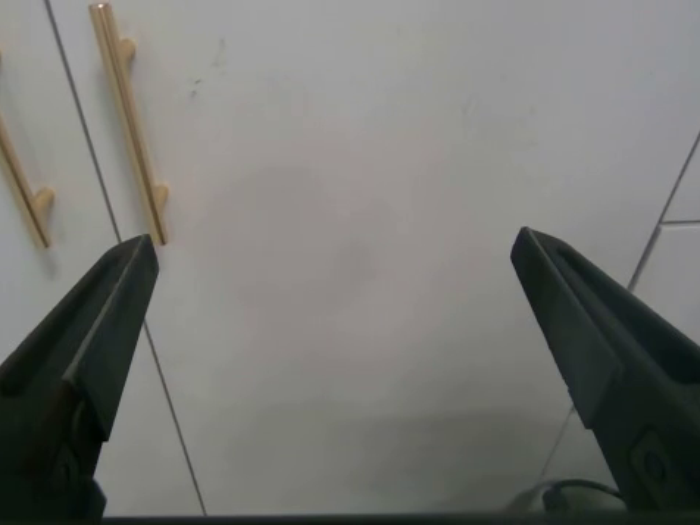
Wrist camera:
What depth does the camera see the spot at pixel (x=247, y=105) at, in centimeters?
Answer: 26.9
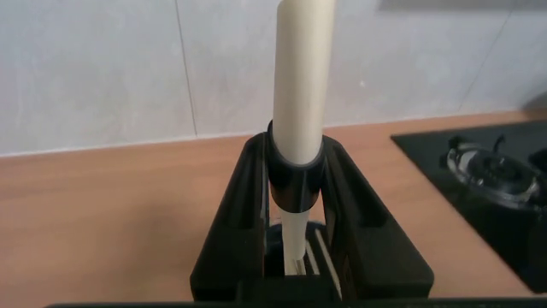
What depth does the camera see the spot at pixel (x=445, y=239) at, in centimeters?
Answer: 48.0
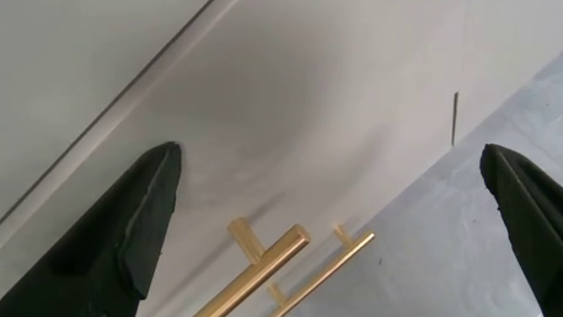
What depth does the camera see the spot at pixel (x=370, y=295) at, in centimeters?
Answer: 61.8
